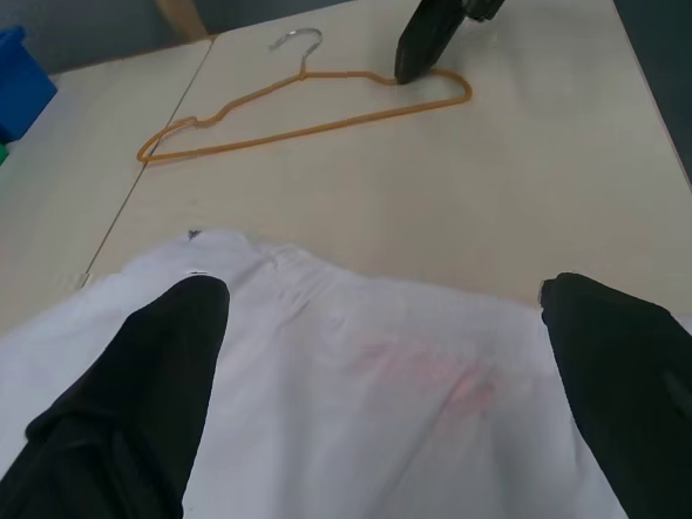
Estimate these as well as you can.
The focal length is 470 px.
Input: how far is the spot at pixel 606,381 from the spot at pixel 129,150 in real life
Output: 44.2 centimetres.
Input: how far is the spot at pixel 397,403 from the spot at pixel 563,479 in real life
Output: 6.3 centimetres.
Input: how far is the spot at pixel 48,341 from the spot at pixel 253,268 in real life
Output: 13.3 centimetres.
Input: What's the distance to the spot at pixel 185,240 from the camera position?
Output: 27.8 centimetres.
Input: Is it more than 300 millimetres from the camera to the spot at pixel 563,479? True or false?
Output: False.
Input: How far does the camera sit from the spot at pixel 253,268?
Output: 24.6 centimetres.
